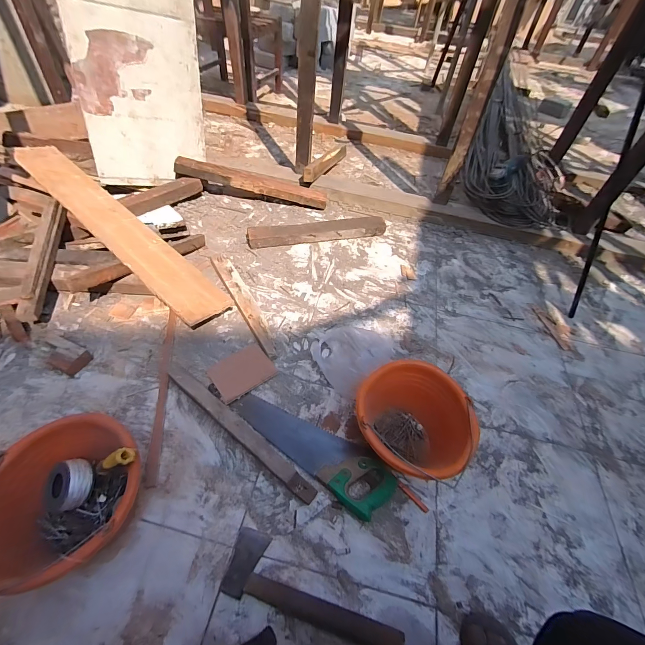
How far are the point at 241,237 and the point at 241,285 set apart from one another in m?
0.304

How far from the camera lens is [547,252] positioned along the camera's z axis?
137.2cm

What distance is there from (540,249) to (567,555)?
1.144 meters

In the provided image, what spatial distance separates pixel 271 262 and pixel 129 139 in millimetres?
736

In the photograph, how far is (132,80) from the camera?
1.171 metres

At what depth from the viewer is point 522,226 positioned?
139.1 cm

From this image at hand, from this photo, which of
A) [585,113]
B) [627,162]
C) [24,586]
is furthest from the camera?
[585,113]

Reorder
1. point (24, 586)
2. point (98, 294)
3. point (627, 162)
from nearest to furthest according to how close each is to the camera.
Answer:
point (24, 586) < point (98, 294) < point (627, 162)

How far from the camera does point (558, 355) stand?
1001 mm

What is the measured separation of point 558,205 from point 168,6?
1711 mm

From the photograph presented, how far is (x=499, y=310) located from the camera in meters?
1.135

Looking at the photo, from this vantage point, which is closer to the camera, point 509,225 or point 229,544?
point 229,544

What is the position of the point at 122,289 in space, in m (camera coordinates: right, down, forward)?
(-0.619, -0.103, 1.013)

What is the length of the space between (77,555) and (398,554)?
553 millimetres

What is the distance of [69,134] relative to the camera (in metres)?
1.563

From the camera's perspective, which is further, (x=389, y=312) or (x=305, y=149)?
(x=305, y=149)

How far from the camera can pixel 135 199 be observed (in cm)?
127.4

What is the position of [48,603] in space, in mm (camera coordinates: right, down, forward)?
(-479, 491, 573)

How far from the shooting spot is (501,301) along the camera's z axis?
116.7cm

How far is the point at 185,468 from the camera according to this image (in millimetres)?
725

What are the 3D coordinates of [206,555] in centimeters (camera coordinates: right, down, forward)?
(-22.2, 44.8, 62.9)

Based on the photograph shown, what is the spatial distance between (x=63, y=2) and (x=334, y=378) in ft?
4.594

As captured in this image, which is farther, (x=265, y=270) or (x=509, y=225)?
(x=509, y=225)
